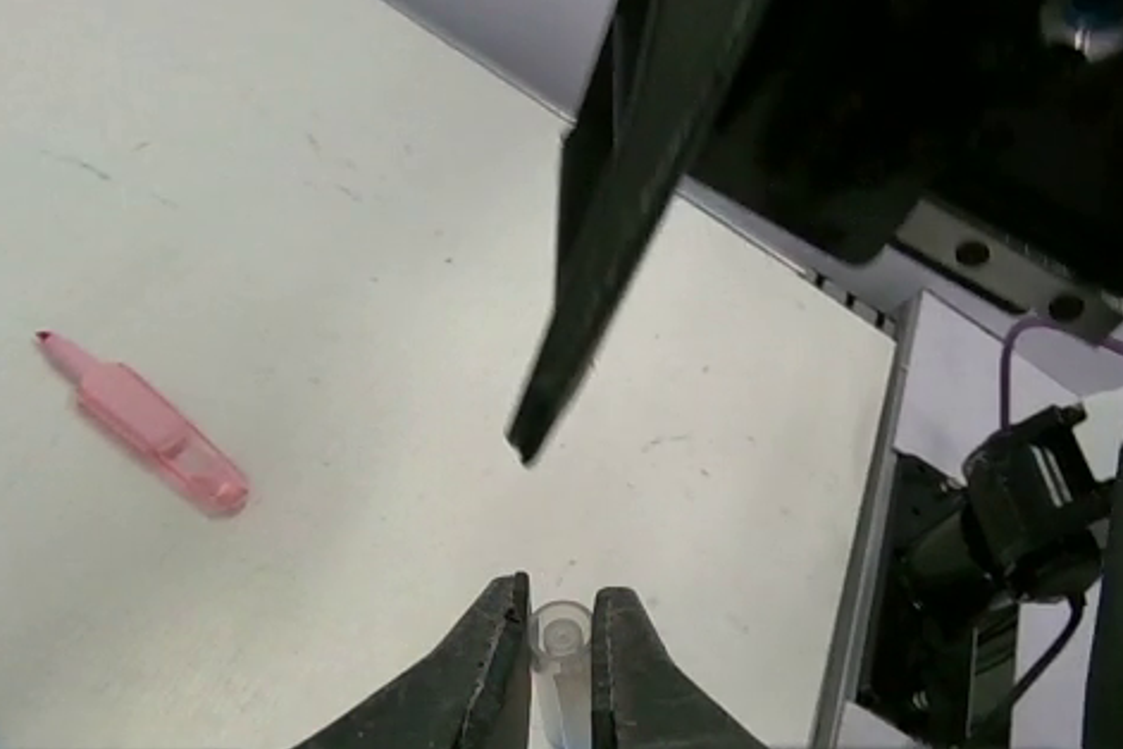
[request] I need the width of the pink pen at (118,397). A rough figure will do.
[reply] around 27 mm
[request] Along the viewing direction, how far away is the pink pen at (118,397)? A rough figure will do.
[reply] around 410 mm
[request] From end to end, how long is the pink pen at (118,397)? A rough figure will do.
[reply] around 119 mm
